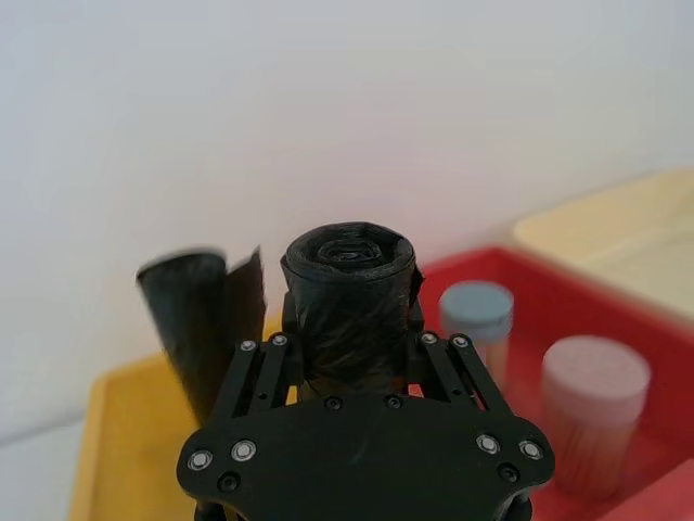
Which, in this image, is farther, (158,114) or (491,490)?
(158,114)

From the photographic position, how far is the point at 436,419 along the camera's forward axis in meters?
0.116

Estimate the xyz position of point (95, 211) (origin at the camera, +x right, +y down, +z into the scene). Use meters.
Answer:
(-0.175, -0.036, 0.296)

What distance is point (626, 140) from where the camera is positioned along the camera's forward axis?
0.537 metres

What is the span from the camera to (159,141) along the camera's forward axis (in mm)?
300

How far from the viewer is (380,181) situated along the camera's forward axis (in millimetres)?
393

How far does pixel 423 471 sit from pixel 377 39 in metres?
0.339

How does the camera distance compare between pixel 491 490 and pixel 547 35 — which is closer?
pixel 491 490

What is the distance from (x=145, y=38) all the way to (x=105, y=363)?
23.8 cm

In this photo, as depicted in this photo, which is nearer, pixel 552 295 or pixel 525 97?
pixel 552 295

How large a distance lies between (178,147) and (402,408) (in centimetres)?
26.3

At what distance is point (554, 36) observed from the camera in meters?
0.428

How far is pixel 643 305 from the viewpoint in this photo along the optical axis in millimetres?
271

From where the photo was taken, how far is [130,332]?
33.2 centimetres

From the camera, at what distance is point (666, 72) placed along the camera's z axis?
0.521 m

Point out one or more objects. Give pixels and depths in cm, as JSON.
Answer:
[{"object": "garbage bag", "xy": [349, 277], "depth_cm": 14.2}]

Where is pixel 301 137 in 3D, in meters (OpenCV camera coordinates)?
(-0.036, -0.101, 0.346)

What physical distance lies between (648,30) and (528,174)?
217 mm
